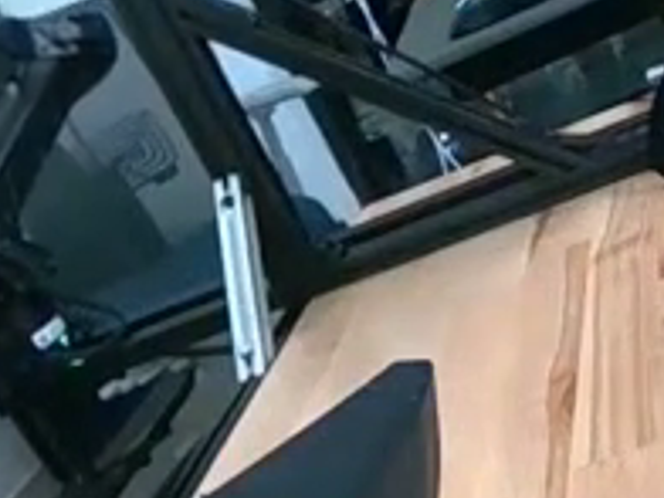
**Question:** closer one? the spot at (496, 455) / the spot at (154, 340)
**Answer:** The spot at (496, 455).

**Question:** How far is the spot at (150, 143) from the spot at (22, 384), in centimeters?
**Answer:** 193.9 centimetres.

**Question:** Could you estimate how much farther the spot at (547, 62) is from the camera than the spot at (22, 384), in centimeters?
**Answer:** 22.8 centimetres.

**Question:** Camera-to-spot at (150, 143) range, in centimeters?
**Answer:** 283.9 centimetres.

**Question:** Which is nearer to us in this shot, the spot at (513, 79) or the spot at (648, 418)?
**Answer:** The spot at (648, 418).

**Question:** Quick check: how far is the spot at (648, 418) from the spot at (154, 340), in centimeters?
**Answer:** 52.1 centimetres.

